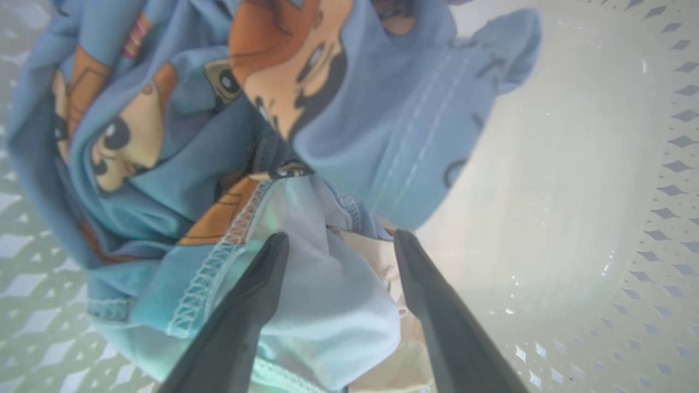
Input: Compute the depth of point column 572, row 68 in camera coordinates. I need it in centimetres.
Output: 12.8 centimetres.
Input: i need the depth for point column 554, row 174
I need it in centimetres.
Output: 14.3 centimetres.
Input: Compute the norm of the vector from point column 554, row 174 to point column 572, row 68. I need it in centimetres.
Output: 5.4 centimetres.
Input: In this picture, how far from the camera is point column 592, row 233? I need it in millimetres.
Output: 147 millimetres.
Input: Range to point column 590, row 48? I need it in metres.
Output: 0.122 metres.
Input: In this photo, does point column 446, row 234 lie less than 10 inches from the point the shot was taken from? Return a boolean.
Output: True
